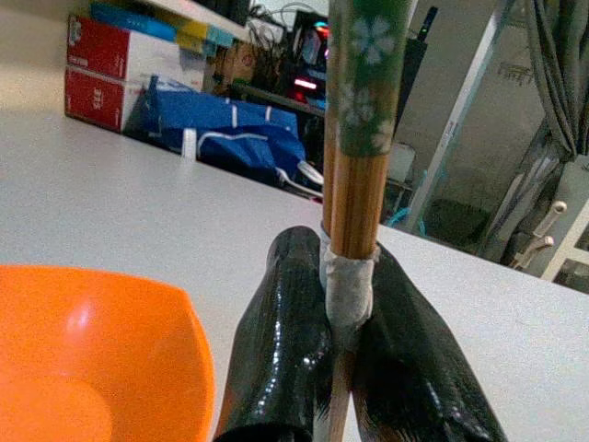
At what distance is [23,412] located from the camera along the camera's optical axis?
21.6 centimetres

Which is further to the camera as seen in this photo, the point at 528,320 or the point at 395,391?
the point at 528,320

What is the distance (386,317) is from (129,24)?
1.01m

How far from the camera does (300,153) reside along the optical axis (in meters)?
0.89

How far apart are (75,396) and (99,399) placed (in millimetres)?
15

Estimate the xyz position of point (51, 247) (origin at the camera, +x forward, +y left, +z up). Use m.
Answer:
(0.377, 0.247, -0.032)

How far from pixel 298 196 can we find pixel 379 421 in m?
0.78

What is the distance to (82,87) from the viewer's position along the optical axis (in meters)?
0.89

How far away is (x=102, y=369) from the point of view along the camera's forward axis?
242mm

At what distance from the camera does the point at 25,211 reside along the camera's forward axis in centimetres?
43.0

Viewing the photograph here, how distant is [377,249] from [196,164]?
2.518ft

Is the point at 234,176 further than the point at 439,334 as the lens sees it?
Yes

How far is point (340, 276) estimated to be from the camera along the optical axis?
0.06 meters

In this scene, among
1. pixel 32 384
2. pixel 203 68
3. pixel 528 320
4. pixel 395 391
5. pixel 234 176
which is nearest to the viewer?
pixel 395 391

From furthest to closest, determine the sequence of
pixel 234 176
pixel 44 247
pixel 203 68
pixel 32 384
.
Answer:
1. pixel 203 68
2. pixel 234 176
3. pixel 44 247
4. pixel 32 384

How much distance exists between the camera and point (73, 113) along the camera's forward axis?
914mm

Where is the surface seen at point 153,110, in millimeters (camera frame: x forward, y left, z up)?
(889, 337, 250)

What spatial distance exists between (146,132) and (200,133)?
0.605 ft

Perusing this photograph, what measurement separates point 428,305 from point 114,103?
97.5 centimetres

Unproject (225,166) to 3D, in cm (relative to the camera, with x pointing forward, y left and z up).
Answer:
(86.0, 15.9, 11.4)

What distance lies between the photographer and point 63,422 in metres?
0.22

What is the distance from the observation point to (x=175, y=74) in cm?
103.0

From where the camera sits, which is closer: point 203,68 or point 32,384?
point 32,384
